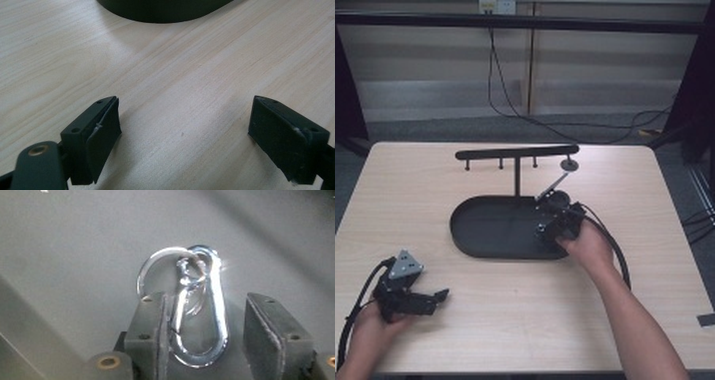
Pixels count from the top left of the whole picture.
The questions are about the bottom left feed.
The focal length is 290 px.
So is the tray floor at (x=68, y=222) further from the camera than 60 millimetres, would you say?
yep
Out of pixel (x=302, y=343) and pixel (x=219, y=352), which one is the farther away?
Between pixel (x=219, y=352) and pixel (x=302, y=343), the one that lies farther from the camera is pixel (x=219, y=352).
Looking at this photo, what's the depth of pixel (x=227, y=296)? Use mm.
From the viewpoint of this photo, pixel (x=227, y=296) is 119 millimetres away.
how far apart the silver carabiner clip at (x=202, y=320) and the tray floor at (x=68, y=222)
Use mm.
The distance of the silver carabiner clip at (x=202, y=320) from the tray floor at (x=68, y=222) is about 72 millimetres.
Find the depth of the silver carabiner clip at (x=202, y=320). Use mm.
The photo places the silver carabiner clip at (x=202, y=320) at a depth of 110 millimetres.
